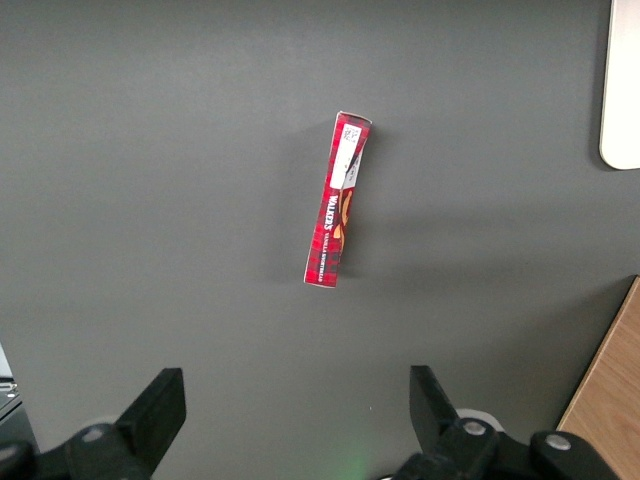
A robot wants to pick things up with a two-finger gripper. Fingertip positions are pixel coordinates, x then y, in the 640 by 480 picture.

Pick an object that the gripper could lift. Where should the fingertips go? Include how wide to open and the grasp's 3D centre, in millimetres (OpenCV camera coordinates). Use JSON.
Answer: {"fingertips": [[314, 198], [354, 207]], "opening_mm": 52, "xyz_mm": [14, -53, 485]}

